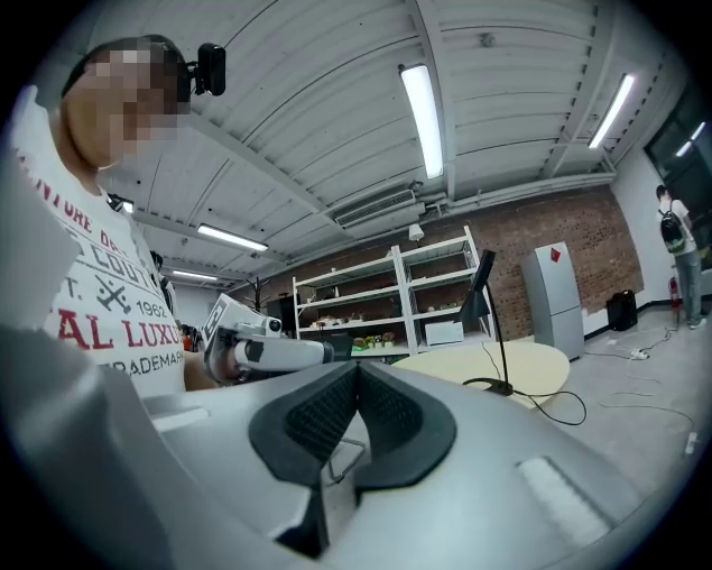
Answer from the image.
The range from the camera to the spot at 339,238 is 354.0 centimetres.
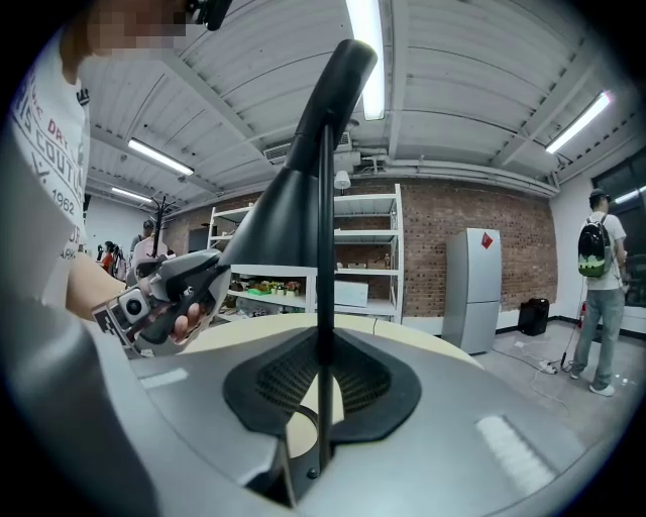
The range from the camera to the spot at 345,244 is 226.1 centimetres.
